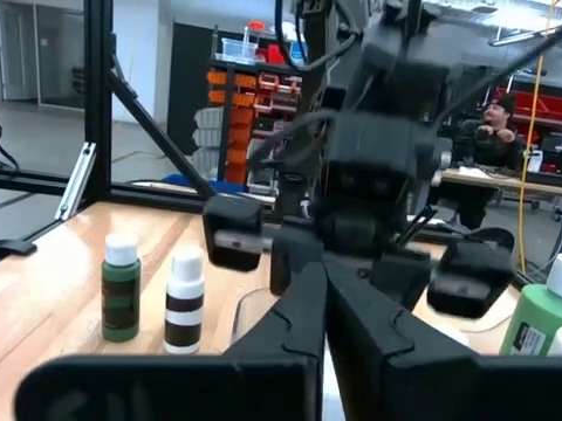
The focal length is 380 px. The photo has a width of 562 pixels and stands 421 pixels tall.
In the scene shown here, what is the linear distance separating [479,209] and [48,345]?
2.59m

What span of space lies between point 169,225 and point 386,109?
0.48m

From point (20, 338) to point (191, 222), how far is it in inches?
13.64

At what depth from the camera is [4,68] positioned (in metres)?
4.50

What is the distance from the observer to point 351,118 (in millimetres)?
208

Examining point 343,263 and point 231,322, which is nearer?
point 343,263

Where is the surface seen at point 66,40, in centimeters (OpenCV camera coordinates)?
(-263.2, -208.7, 468.6)

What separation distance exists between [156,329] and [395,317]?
1.164 ft

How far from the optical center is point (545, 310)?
0.23 m

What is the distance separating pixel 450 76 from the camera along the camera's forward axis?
0.22 metres

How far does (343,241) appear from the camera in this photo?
8.84 inches

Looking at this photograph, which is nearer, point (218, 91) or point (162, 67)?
point (218, 91)

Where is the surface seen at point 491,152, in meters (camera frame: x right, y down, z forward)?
(1.379, -0.380, 2.472)

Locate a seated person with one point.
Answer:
(491, 123)

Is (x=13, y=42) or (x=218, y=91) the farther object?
(x=13, y=42)

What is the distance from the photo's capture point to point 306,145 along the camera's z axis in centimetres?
67.3

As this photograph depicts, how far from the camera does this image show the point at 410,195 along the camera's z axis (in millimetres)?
224

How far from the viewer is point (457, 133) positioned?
2258mm
